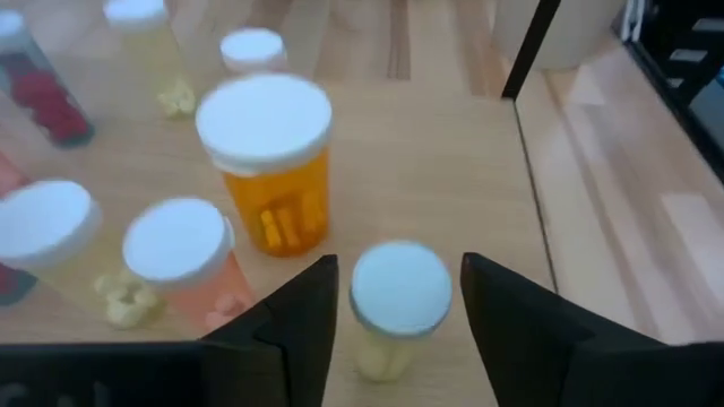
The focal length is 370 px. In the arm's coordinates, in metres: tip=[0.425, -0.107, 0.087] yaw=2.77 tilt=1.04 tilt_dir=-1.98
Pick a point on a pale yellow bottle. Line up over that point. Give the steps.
Pale yellow bottle: at (59, 244)
Spot straight below the gripper: (399, 270)
Offset right in the picture ≈ -0.093 m
Offset up in the picture ≈ -0.002 m
Picture right, in the arm's axes = (cos(yaw), sin(yaw)) = (cos(2.77), sin(2.77)) = (-0.932, 0.363)
Picture up, in the arm's axes = (-sin(yaw), cos(yaw)) = (-0.363, -0.932)
Move = offset right * picture right + offset up * picture up = -0.093 * (-0.932, 0.363) + (-0.002) * (-0.363, -0.932) = (0.087, -0.032) m
Goal = tip + move = (0.425, -0.107) + (0.087, -0.032) = (0.512, -0.139) m
Distance to move = sqrt(0.087^2 + (-0.032)^2) = 0.093 m
Lined up before the move (within 0.02 m)? 0.093 >= 0.02, so no
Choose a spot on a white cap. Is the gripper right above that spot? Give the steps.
White cap: at (51, 218)
Spot straight below the gripper: (399, 270)
Offset right in the picture ≈ -0.098 m
Offset up in the picture ≈ 0.006 m
Picture right, in the arm's axes = (cos(yaw), sin(yaw)) = (cos(2.77), sin(2.77)) = (-0.932, 0.363)
Picture up, in the arm's axes = (-sin(yaw), cos(yaw)) = (-0.363, -0.932)
Move = offset right * picture right + offset up * picture up = -0.098 * (-0.932, 0.363) + 0.006 * (-0.363, -0.932) = (0.089, -0.041) m
Goal = tip + move = (0.425, -0.107) + (0.089, -0.041) = (0.514, -0.148) m
Distance to move = sqrt(0.089^2 + (-0.041)^2) = 0.098 m
Lined up (within 0.02 m)? 0.098 >= 0.02, so no
